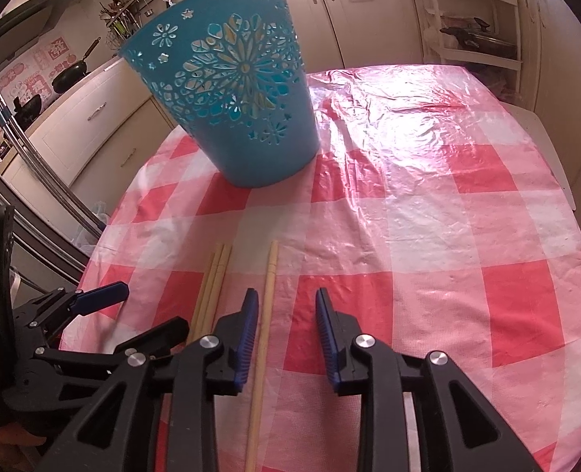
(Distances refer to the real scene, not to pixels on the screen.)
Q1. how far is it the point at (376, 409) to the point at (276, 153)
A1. 173 mm

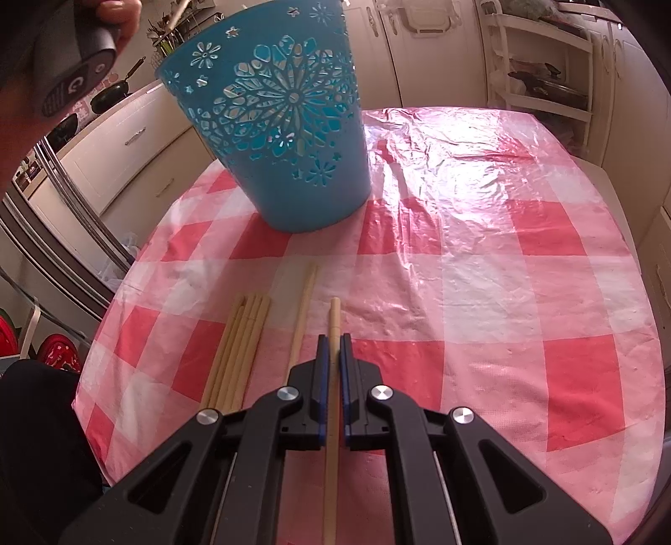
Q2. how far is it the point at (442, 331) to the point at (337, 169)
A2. 119 mm

